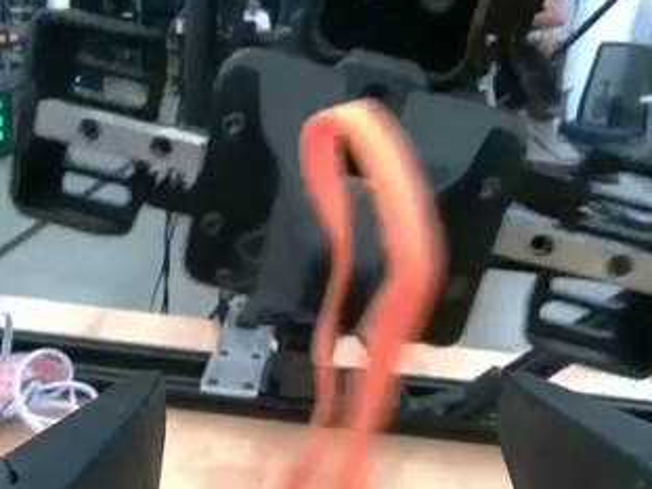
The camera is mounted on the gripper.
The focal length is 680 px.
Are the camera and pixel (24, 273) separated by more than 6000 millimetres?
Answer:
nope
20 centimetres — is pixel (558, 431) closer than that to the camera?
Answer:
yep
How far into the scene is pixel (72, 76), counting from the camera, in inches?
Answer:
6.9 inches
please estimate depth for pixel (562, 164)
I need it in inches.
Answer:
7.1 inches
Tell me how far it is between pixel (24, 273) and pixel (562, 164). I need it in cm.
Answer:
300.5 centimetres
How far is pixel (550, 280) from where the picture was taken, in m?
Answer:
0.191 metres
